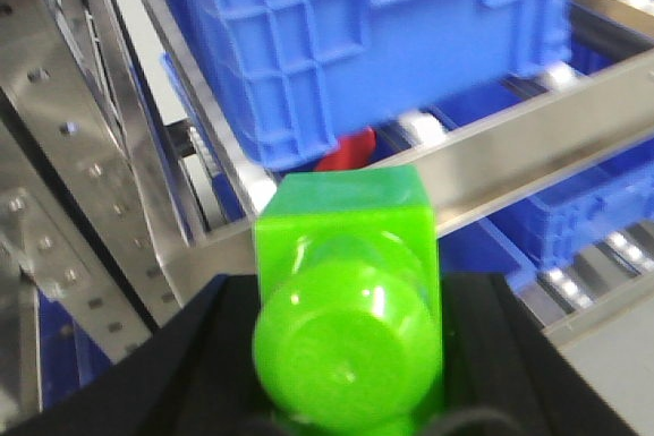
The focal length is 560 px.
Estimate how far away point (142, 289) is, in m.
0.56
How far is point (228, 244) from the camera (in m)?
0.44
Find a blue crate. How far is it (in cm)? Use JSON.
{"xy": [331, 18], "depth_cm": 41.1}
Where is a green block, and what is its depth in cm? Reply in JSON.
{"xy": [348, 351], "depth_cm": 8.3}
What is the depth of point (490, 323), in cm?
9.3
